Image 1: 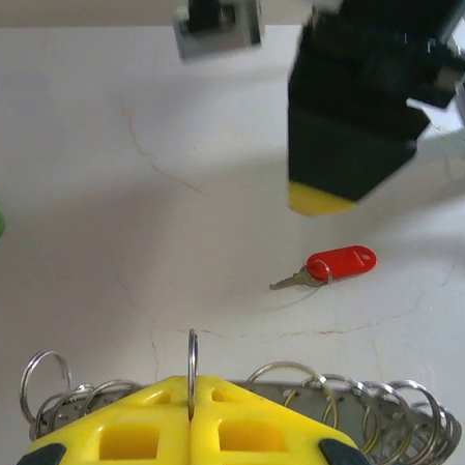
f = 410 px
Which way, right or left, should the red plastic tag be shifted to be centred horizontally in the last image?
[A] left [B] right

A

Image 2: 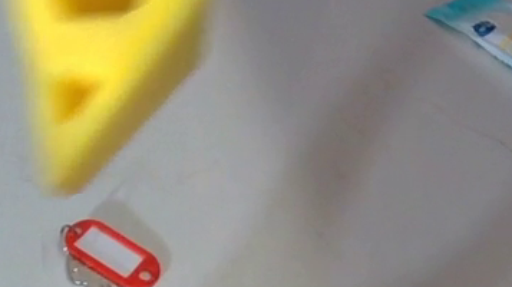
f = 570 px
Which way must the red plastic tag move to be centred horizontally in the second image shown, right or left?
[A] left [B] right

B

